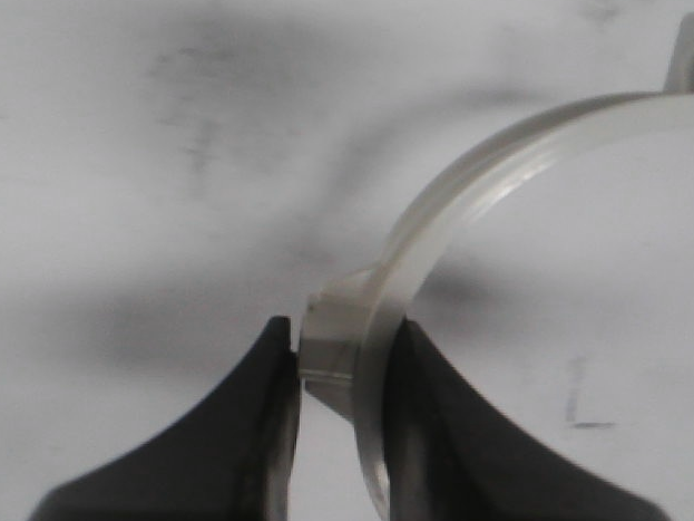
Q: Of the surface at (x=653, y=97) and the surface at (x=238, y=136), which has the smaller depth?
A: surface at (x=653, y=97)
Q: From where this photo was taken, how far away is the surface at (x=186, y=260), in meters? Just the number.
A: 0.161
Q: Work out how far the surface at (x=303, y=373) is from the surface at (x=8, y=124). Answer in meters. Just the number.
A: 0.102
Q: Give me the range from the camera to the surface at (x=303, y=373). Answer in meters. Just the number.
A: 0.117
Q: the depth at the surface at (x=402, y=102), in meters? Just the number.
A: 0.161
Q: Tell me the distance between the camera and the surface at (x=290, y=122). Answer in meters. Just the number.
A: 0.156
